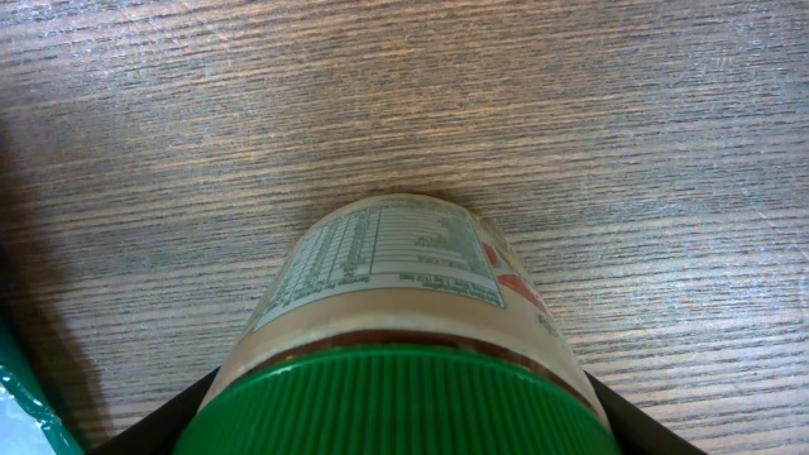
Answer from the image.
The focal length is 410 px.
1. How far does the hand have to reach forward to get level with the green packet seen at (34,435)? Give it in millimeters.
About 15 millimeters, forward only.
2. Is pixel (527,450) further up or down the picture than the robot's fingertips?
Pixel (527,450) is further down in the picture.
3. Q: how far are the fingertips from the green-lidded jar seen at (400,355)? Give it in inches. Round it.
Close to 2 inches.
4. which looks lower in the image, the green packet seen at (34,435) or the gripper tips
In the image, the green packet seen at (34,435) appears lower than the gripper tips.
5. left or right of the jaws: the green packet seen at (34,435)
Confirmed: left.
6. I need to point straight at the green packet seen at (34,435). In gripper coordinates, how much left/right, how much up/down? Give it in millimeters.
Move the gripper 112 millimeters to the left and 39 millimeters down.
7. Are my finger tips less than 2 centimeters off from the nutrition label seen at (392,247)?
no
